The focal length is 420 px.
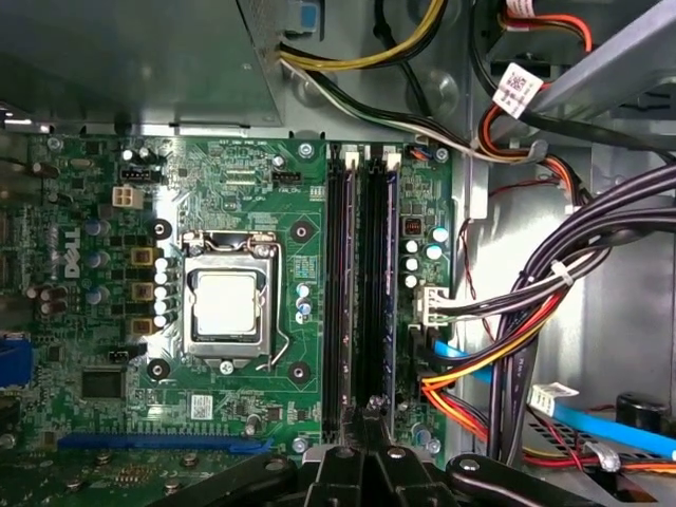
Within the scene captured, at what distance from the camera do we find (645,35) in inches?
4.10

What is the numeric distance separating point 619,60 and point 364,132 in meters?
0.133

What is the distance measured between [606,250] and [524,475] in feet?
0.355

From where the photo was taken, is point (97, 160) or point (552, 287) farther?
point (97, 160)

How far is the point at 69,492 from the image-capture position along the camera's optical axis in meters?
0.172

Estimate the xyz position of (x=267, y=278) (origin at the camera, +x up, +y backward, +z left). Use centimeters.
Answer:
(-1.0, -21.9, 3.6)

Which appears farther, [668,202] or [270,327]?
[270,327]

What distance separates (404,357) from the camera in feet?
0.738

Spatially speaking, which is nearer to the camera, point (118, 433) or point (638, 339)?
point (118, 433)

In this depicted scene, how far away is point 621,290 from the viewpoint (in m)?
0.250

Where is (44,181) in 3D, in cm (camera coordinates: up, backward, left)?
(4.2, -22.0, 15.5)

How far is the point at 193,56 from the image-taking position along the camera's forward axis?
15.0 centimetres

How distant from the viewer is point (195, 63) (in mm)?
156

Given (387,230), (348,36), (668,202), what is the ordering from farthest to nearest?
1. (348,36)
2. (387,230)
3. (668,202)

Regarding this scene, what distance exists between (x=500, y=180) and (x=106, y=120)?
8.71 inches

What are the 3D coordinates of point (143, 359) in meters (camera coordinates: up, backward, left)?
(-0.054, -0.223, 0.104)

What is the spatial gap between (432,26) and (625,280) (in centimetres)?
18.9

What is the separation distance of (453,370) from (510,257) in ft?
0.302

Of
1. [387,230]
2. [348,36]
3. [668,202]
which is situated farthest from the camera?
[348,36]

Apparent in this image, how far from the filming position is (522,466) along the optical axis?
17.5 cm

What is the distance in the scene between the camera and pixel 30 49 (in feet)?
0.479

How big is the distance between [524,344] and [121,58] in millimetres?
194

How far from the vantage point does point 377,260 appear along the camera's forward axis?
0.219 metres
